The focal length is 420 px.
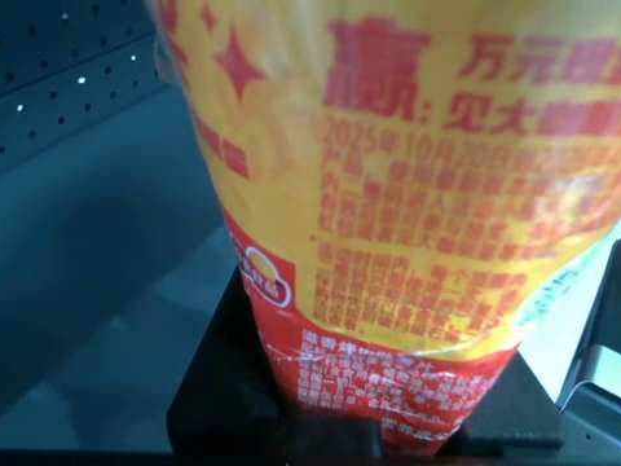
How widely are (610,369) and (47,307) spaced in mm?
502

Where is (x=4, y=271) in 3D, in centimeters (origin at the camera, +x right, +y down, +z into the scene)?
(-18.8, 2.3, 25.5)

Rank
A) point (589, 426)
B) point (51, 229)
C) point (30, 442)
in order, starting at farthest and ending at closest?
point (589, 426) > point (51, 229) > point (30, 442)

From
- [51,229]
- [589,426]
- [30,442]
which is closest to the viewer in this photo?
[30,442]

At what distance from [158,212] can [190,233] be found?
30 millimetres

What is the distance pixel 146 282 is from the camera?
27.2 centimetres

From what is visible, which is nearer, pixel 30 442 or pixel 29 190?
pixel 30 442

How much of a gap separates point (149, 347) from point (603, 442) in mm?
445

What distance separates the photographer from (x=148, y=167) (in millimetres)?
336

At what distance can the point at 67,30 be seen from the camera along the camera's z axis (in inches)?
11.58

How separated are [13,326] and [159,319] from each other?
3.11 inches

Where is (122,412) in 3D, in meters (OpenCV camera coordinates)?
(-0.100, 0.095, 0.220)

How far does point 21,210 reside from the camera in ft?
0.94

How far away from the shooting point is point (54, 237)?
0.28 meters

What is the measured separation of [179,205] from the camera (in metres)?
0.32

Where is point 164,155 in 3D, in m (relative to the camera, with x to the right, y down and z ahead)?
(-0.120, -0.064, 0.349)

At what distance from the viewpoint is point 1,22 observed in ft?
0.84

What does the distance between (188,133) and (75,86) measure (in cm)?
9.2

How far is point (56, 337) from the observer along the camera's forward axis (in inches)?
9.32

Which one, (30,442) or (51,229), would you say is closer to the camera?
(30,442)

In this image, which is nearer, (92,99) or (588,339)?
(92,99)

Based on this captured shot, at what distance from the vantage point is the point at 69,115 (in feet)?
1.08

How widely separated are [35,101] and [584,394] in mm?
552
